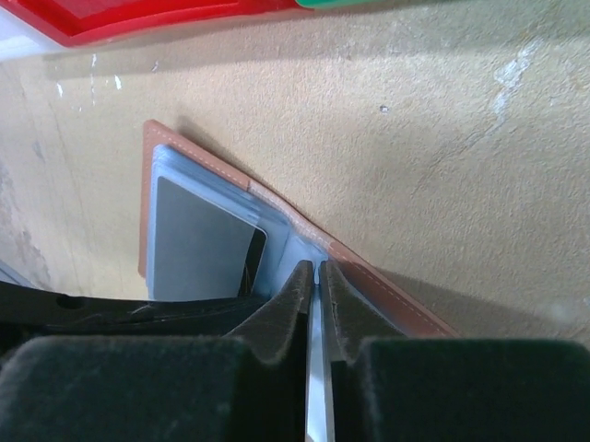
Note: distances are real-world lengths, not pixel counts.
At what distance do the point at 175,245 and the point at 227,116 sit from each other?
0.065 metres

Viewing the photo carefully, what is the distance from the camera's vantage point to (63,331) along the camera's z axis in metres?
0.140

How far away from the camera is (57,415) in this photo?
3.1cm

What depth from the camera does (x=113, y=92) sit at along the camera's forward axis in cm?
21.7

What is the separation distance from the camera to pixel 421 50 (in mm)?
108

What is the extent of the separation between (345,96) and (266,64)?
3.4 cm

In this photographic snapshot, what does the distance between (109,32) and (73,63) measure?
0.116 m

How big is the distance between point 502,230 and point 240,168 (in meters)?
0.107

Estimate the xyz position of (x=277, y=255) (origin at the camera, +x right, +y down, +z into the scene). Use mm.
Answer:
(-7, 15, 172)

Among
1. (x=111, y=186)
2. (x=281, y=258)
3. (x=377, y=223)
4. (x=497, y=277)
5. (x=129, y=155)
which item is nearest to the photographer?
(x=497, y=277)

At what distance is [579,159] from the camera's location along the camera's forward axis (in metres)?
0.092

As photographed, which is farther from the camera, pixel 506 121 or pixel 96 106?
pixel 96 106

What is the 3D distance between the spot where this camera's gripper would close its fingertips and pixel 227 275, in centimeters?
5.7

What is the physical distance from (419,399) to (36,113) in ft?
1.111

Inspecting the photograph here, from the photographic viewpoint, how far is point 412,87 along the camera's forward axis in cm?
11.3

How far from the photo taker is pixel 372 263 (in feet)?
0.476

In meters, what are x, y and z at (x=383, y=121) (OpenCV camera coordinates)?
(0.027, -0.031, 0.122)

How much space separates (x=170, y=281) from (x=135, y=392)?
177mm

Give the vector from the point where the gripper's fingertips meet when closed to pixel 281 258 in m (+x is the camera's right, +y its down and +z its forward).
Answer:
(-0.014, -0.002, 0.023)

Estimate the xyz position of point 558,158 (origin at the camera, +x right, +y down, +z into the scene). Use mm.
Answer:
(65, -15, 95)

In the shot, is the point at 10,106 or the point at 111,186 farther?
the point at 10,106

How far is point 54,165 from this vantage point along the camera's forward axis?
0.307 meters

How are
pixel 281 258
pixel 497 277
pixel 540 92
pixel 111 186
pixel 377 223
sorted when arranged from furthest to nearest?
pixel 111 186 > pixel 281 258 > pixel 377 223 > pixel 497 277 > pixel 540 92

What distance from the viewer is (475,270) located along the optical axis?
0.392 ft

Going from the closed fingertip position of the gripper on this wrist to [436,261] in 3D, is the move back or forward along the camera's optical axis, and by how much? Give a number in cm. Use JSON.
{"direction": "back", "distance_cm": 2.2}

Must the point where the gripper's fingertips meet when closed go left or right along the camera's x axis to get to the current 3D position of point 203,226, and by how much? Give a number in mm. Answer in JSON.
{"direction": "left", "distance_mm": 48}

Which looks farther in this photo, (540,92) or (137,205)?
(137,205)
